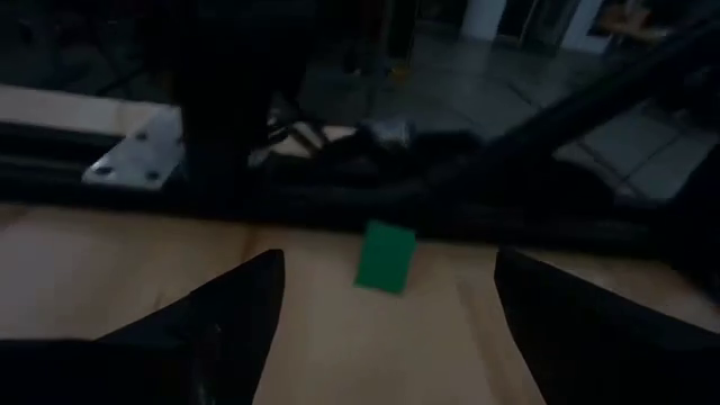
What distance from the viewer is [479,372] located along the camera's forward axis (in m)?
0.189

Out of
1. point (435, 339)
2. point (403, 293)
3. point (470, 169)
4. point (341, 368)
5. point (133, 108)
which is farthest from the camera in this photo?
point (133, 108)

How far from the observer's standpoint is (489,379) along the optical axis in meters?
0.187

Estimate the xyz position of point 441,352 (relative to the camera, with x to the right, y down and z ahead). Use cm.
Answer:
(4.3, 7.9, 19.6)

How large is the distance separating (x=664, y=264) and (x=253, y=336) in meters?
0.344

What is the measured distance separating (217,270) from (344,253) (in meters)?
0.081

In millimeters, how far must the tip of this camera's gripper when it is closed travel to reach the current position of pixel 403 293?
124

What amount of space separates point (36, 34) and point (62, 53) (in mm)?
166

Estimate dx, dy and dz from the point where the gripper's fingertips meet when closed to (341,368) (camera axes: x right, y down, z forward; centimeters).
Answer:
(-2.1, 6.2, 7.0)

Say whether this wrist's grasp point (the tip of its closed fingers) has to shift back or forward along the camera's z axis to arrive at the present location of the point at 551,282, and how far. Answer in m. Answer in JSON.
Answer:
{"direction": "back", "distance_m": 0.028}

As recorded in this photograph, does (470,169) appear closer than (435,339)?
No

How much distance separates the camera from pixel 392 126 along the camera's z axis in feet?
1.287

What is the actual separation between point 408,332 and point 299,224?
0.110 metres

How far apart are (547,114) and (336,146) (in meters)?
0.170

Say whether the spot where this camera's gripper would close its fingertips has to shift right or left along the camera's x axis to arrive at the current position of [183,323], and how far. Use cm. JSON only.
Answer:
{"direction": "left", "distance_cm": 4.1}

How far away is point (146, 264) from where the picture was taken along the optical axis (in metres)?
0.216

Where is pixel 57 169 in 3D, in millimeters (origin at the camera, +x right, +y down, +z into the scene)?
(-213, -26, 252)

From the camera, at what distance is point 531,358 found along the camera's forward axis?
89mm

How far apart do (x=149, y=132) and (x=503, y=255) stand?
294mm

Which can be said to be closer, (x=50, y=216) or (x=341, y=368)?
(x=341, y=368)

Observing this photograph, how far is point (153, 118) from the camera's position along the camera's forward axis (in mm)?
315

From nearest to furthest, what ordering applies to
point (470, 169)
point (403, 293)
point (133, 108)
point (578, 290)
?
point (578, 290) < point (403, 293) < point (470, 169) < point (133, 108)

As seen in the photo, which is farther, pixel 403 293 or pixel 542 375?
pixel 403 293

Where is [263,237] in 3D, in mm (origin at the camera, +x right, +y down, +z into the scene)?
(-68, 22, 251)

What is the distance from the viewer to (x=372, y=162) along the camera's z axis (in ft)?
1.022

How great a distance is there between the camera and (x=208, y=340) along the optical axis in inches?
2.48

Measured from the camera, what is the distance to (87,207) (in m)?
0.249
